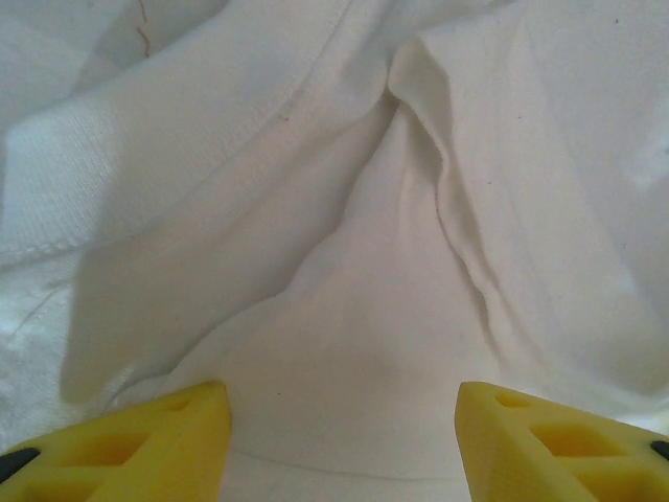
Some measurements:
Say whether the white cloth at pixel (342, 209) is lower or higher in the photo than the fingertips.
higher
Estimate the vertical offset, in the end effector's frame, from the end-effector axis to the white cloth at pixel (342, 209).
up 4 cm
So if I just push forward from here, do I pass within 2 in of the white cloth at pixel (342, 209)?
yes
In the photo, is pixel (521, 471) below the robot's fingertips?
yes
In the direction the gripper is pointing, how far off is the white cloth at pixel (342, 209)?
3 cm
